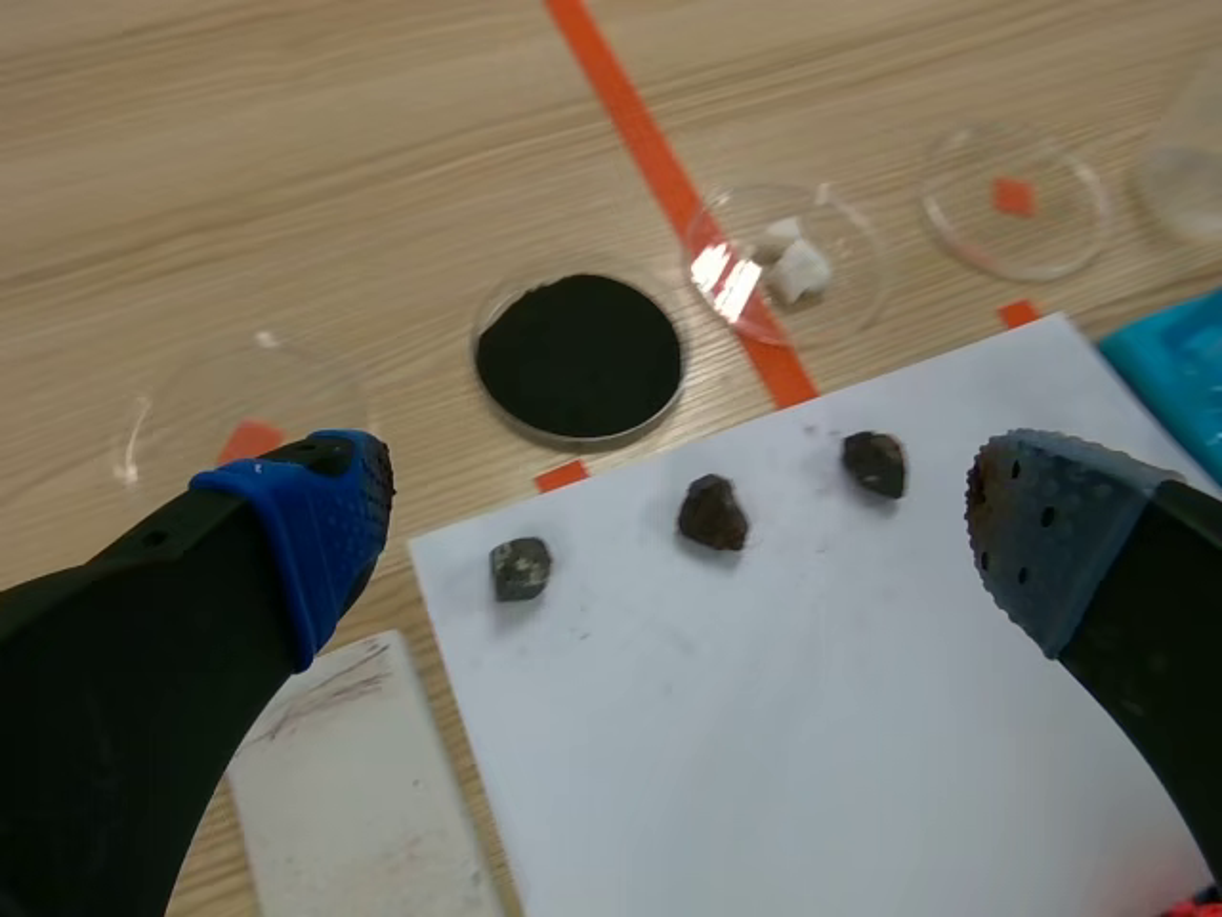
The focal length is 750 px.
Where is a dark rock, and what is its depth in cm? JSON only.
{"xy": [715, 524], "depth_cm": 26.8}
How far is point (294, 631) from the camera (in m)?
0.10
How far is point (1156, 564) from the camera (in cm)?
7.7
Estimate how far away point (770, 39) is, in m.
0.40
